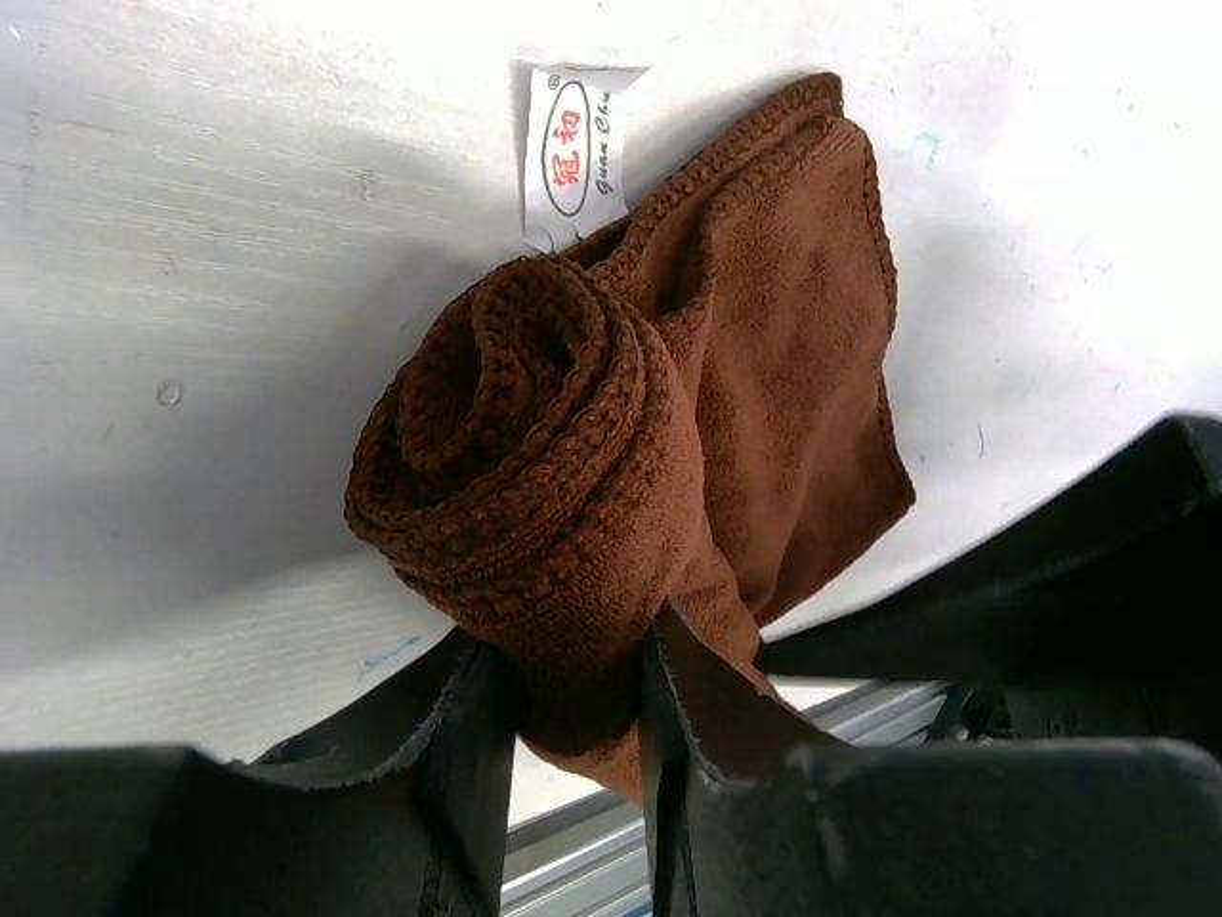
How long is the white label near (579, 109), as best you can tell?
A: 0.9 cm
B: 0.5 cm
C: 3.2 cm
D: 1.7 cm
C: 3.2 cm
Say which is nearer to the lens: the white label near (579, 109) or the brown towel near (642, 419).
A: the white label
B: the brown towel
B: the brown towel
